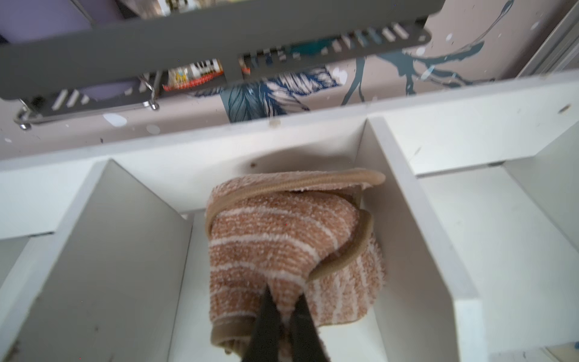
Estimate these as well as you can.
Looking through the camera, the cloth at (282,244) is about 9 centimetres away.
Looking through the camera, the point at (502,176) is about 22 centimetres away.
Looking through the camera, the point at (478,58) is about 43 centimetres away.
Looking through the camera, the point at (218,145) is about 14 centimetres away.
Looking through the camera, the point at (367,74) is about 41 centimetres away.
